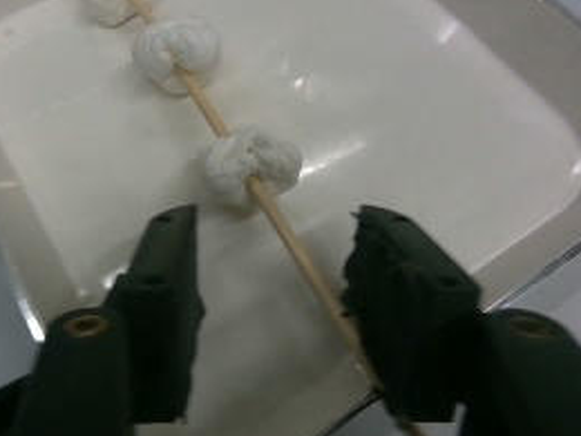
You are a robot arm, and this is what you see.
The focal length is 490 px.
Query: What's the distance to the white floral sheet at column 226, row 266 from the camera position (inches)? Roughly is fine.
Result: No white floral sheet in this image.
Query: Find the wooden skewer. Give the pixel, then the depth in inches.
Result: column 296, row 258, 4 inches
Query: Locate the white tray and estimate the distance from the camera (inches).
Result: column 541, row 86, 6 inches
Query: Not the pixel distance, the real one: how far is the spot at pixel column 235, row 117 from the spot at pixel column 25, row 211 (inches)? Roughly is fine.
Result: 2 inches.
